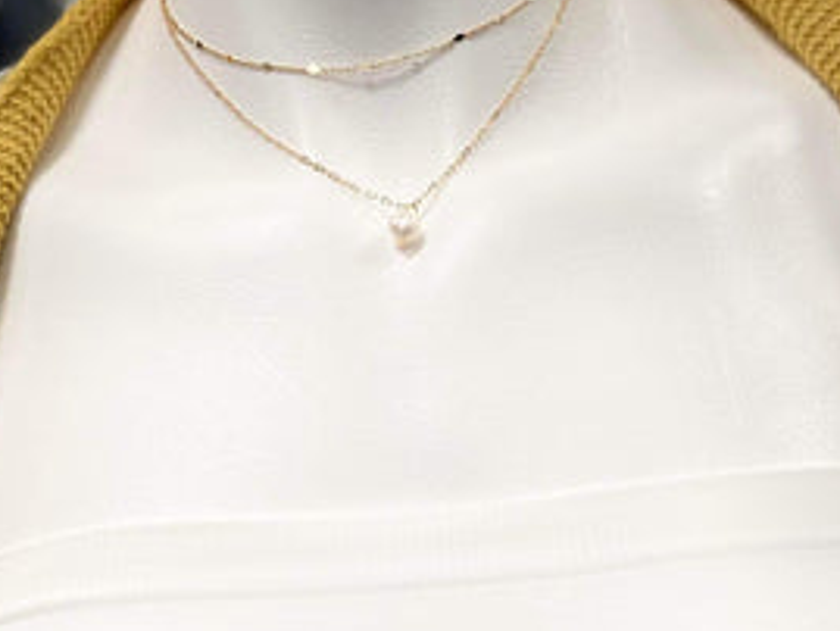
Q: What's the z-distance of the gold chain necklace at (398, 207) from the camera?
A: Roughly 73.3 centimeters.
Q: What's the z-distance of the white seamless bandeau at (413, 566) from the camera?
A: That's 67.3 centimeters.
Q: Looking at this photo, what's the depth of the point at (360, 182)?
A: Around 74.2 centimeters.
Q: Estimate how far the white seamless bandeau at (413, 566) lies from the gold chain necklace at (398, 207) in the physical scene.
A: 12.5 centimeters or so.
